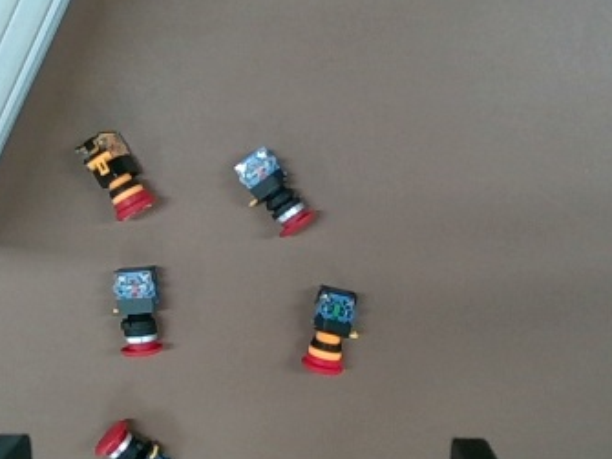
From the viewpoint of this photo, the surface at 105,238 is 64.3 cm away.
From the lens, the surface at 289,75 is about 63.2 cm away.
From the lens, the surface at 483,220 is about 65.7 cm away.
The range from the camera to the surface at 380,167 is 64.6 cm.
Looking through the camera, the surface at 527,372 is about 67.8 cm away.
Measured from the camera, the surface at 406,368 is 67.2 cm away.
